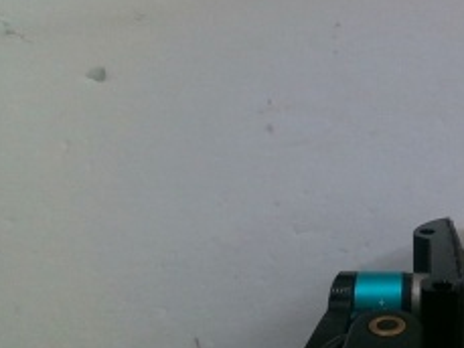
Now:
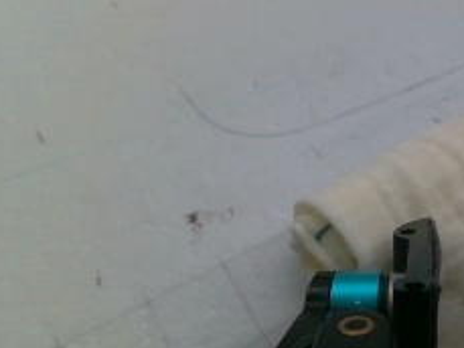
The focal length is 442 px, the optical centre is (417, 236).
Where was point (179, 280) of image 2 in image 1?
out of view
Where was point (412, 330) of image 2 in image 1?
on the gripper
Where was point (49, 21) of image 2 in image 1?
[192, 148]
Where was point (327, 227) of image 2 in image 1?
out of view
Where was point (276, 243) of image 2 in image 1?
out of view
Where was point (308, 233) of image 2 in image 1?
out of view
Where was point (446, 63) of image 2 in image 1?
out of view
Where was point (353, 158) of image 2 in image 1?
out of view
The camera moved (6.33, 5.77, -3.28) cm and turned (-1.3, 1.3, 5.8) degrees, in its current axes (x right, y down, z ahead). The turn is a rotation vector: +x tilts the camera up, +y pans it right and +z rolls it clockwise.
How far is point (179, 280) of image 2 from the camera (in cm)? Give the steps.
Same point in image 1: out of view, so can't triangulate
Depth ~ 11.4 cm
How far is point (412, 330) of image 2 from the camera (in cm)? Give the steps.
Same point in image 1: it moves with the camera, so can't triangulate
Depth ~ 7.6 cm
